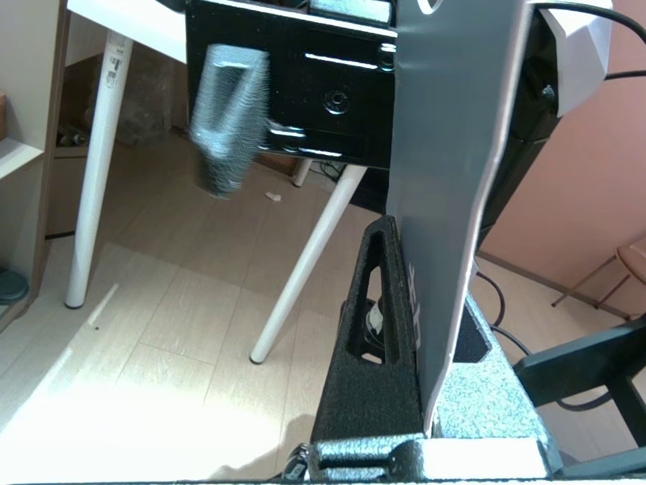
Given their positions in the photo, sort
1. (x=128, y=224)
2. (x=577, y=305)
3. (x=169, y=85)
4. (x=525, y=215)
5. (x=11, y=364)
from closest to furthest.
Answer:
(x=11, y=364)
(x=128, y=224)
(x=169, y=85)
(x=525, y=215)
(x=577, y=305)

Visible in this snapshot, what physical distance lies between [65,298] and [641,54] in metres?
2.18

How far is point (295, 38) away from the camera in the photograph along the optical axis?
0.16 metres

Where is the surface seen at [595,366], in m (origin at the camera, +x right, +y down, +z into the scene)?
(0.171, 0.078, 0.260)

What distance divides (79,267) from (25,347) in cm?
19.6

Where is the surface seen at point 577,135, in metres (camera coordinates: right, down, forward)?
(1.143, -0.482, 1.882)

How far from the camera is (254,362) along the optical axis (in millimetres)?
1205

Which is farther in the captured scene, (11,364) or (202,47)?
(11,364)

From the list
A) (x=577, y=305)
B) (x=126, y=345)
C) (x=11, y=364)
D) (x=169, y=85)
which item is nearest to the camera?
(x=11, y=364)

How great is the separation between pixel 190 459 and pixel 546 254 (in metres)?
2.03

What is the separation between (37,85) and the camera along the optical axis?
778 mm

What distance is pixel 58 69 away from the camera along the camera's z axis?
776mm

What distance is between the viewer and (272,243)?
5.372 ft

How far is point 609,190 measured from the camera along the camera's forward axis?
6.629 ft

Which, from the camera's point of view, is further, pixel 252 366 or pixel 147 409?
pixel 252 366

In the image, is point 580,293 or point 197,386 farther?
point 580,293

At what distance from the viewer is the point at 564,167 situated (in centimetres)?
197.5

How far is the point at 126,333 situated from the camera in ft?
3.65

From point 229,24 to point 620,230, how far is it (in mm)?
2522

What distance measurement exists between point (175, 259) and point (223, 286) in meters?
0.16

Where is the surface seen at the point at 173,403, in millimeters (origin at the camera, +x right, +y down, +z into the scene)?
(-341, 369, 1022)

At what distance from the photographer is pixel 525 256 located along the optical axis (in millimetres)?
2288

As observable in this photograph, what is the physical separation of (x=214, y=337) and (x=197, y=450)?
315 millimetres
